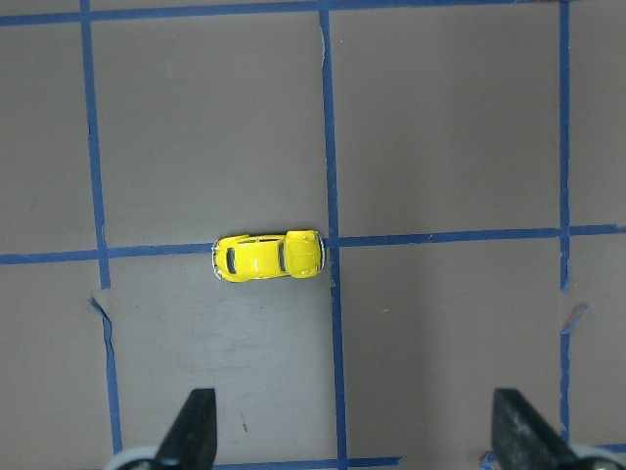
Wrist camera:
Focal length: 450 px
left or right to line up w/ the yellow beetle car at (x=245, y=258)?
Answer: The side of the gripper that the yellow beetle car at (x=245, y=258) is on is the left.
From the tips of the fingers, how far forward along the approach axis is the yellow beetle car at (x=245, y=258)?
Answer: Moving straight along its axis, the tool tip reaches the level of the yellow beetle car at (x=245, y=258) after 280 millimetres.
